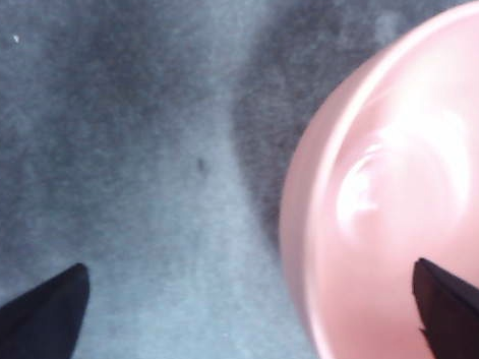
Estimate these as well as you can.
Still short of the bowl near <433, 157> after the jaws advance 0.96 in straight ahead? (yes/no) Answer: yes
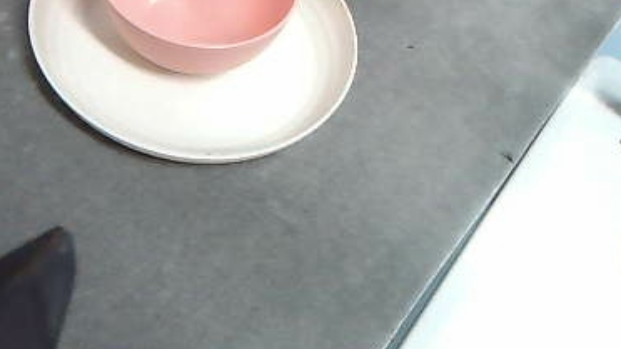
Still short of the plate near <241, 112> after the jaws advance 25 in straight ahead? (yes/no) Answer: no
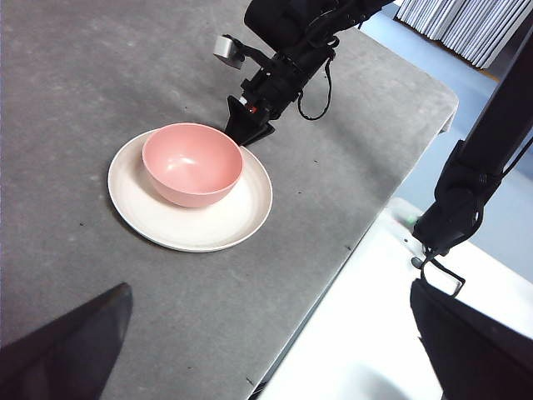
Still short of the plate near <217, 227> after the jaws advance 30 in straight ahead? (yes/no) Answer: no
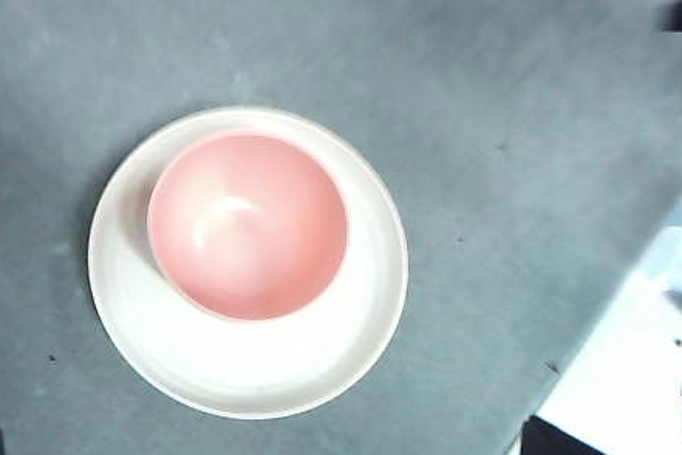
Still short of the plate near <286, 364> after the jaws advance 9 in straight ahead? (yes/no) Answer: yes
